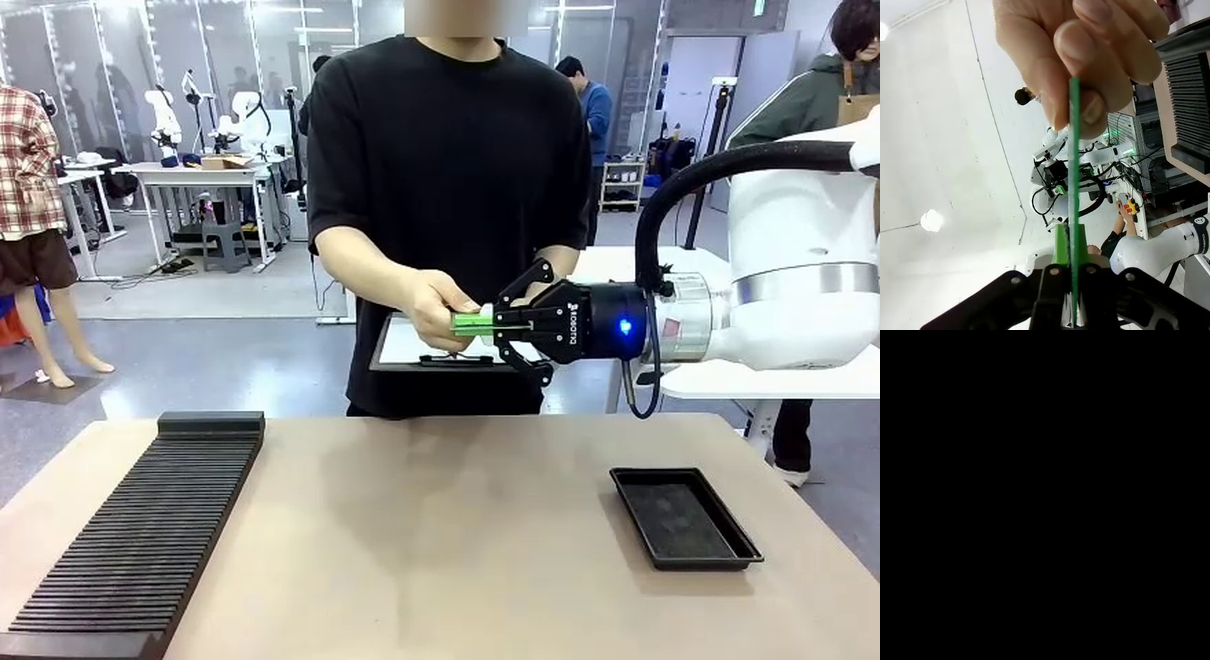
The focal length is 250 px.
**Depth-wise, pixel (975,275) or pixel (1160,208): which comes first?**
Pixel (1160,208)

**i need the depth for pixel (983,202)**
Around 15.8 ft

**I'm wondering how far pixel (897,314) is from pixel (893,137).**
Around 10.3 ft

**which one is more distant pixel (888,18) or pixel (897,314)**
Pixel (888,18)

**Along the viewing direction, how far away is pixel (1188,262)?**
Around 3.0 ft

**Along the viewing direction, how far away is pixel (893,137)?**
Around 13.6 ft

